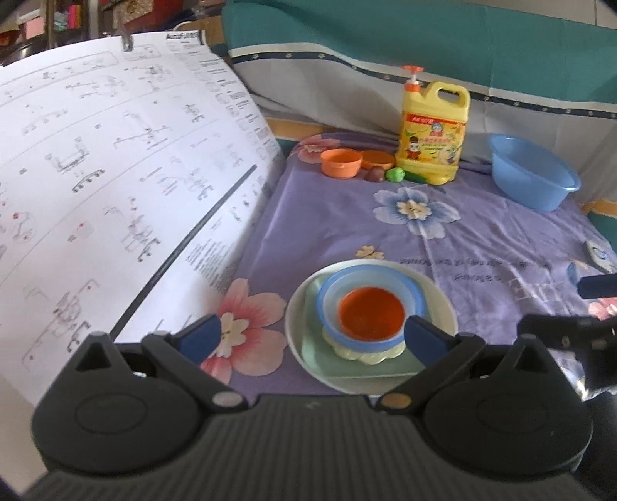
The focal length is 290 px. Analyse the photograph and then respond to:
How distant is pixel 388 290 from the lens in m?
0.290

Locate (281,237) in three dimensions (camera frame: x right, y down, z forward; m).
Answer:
(-0.046, -0.016, 0.447)

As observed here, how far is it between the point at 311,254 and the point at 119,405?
0.369 meters

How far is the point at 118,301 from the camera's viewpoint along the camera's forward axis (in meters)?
0.265

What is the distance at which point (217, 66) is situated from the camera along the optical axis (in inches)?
24.57

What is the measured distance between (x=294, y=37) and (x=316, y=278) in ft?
2.136

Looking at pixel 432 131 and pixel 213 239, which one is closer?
pixel 213 239

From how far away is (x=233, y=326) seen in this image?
12.78 inches

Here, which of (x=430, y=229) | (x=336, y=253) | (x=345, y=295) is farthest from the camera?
(x=430, y=229)

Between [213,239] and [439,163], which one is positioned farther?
[439,163]

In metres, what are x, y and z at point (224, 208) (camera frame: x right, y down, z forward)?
(-0.145, -0.066, 0.463)

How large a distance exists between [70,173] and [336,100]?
0.616 m

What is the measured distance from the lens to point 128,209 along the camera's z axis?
31.2cm

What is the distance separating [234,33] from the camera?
2.053 feet

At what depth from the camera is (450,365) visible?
74mm

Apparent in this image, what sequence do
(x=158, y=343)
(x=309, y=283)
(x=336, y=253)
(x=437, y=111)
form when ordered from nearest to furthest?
(x=158, y=343)
(x=309, y=283)
(x=336, y=253)
(x=437, y=111)

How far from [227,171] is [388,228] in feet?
1.009

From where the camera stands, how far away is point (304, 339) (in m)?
0.286

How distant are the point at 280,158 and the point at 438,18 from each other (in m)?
0.573

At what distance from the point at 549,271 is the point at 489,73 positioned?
0.511 metres

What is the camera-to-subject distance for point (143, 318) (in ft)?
0.927

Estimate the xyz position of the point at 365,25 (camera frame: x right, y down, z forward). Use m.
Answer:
(0.142, -0.575, 0.566)

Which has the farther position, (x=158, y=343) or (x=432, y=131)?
(x=432, y=131)
